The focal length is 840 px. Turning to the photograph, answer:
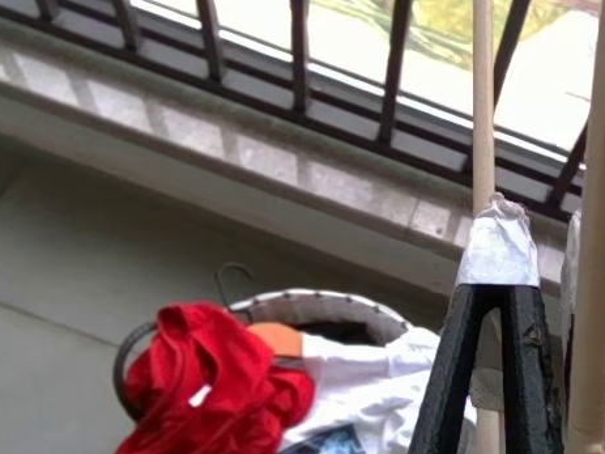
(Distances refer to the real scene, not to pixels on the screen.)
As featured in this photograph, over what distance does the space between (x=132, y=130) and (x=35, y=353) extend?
1.337 ft

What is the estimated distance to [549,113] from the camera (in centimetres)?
107.1

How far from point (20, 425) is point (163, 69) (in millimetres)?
586

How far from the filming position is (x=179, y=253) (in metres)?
1.496

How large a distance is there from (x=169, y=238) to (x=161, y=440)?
59.1 cm

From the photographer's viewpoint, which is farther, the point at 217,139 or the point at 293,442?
the point at 217,139

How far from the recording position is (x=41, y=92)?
1.324 metres

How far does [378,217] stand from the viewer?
1.216 meters

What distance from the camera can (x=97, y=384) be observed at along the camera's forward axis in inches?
55.54

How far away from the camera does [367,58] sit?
114.5cm

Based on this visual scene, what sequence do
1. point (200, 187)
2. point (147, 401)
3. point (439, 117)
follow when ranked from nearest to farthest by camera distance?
1. point (147, 401)
2. point (439, 117)
3. point (200, 187)

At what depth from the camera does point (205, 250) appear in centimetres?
149.4

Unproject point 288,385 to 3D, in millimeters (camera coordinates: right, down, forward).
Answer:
(-14, 187, 1023)

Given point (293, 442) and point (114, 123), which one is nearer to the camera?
point (293, 442)

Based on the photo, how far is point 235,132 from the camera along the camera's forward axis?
4.192ft

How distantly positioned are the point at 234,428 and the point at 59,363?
0.568 metres

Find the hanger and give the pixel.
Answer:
(600, 182)

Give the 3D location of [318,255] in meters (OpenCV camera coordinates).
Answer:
(0.031, 0.049, 1.438)
